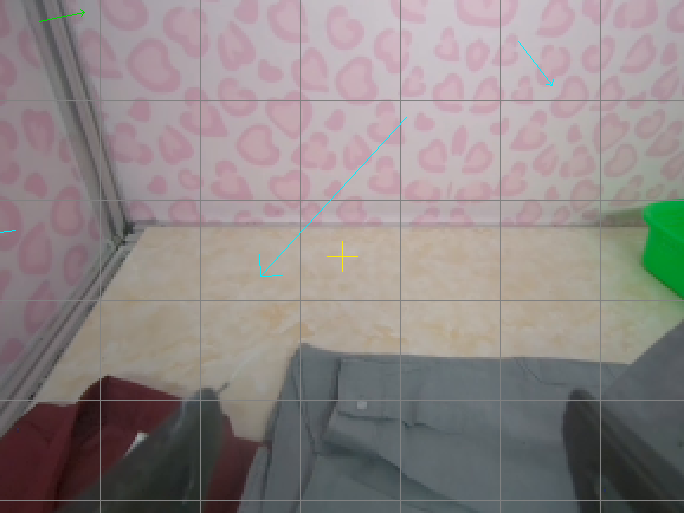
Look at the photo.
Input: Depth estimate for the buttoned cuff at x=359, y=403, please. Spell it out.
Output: fifteen inches
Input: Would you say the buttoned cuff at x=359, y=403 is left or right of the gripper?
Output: left
